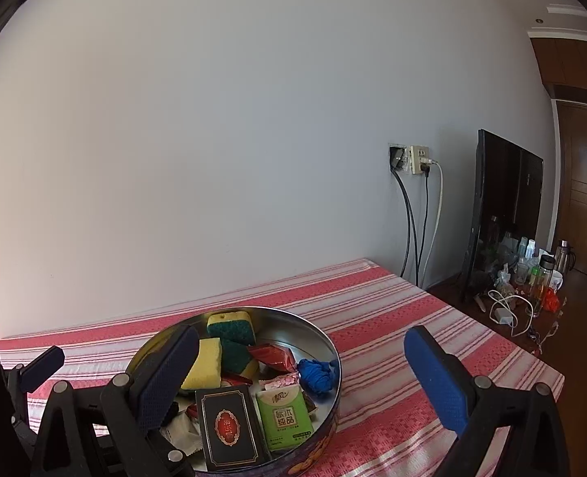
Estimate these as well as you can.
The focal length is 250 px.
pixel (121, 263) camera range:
44.1 cm.
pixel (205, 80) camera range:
41.2 cm.
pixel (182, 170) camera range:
44.7 cm.
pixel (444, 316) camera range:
38.3 cm.
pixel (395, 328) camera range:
37.6 cm.
